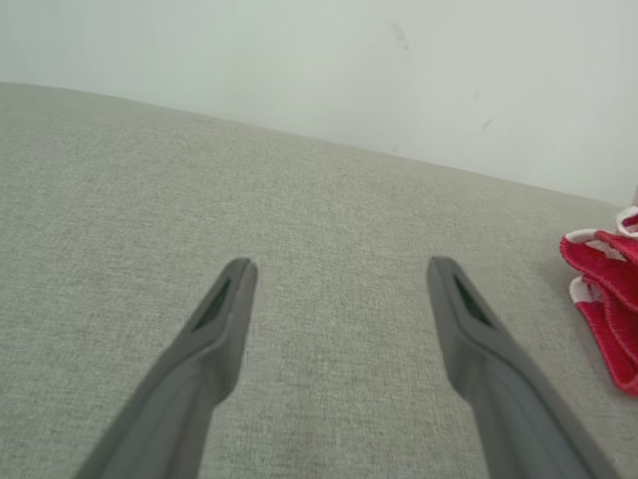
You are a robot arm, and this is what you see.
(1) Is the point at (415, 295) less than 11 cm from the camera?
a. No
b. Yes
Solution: a
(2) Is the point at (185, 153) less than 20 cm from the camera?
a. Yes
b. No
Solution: b
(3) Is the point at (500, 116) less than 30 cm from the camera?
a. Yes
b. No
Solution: b
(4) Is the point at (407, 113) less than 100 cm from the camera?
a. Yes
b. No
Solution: a
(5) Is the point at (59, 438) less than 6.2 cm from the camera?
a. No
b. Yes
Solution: a
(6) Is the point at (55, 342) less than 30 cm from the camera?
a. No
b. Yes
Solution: b
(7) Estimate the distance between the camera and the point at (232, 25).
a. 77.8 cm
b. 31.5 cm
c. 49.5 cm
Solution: c
